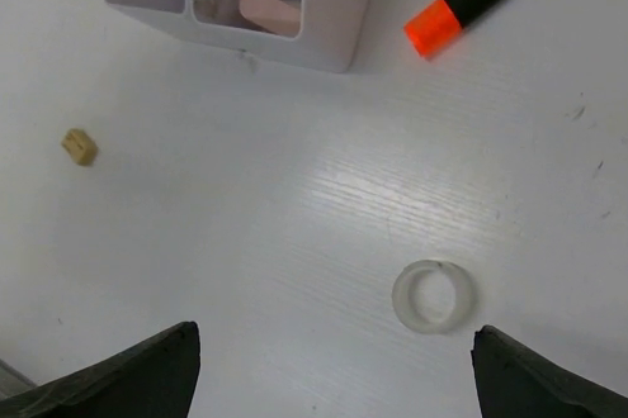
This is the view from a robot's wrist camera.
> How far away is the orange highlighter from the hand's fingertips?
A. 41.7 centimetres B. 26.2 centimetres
B
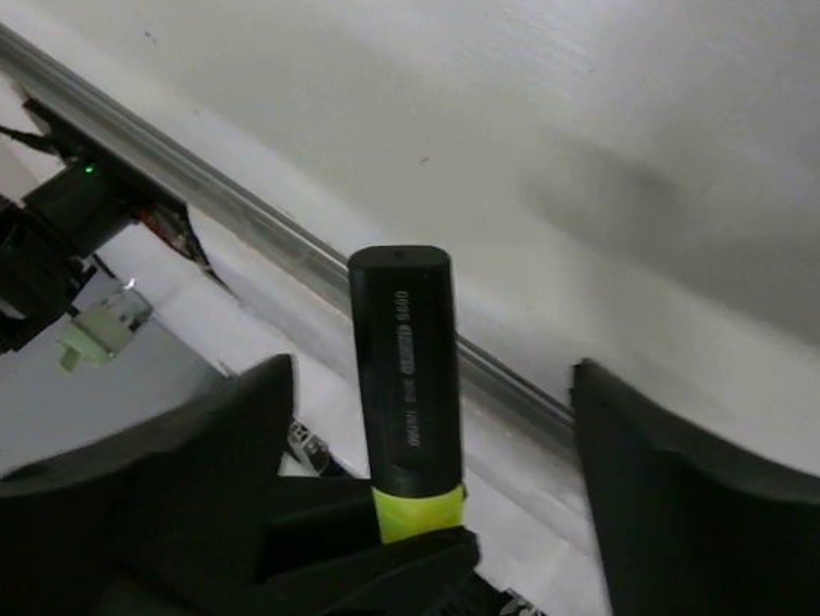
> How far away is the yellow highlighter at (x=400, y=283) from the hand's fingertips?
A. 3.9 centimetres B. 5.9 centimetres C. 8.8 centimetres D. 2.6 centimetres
D
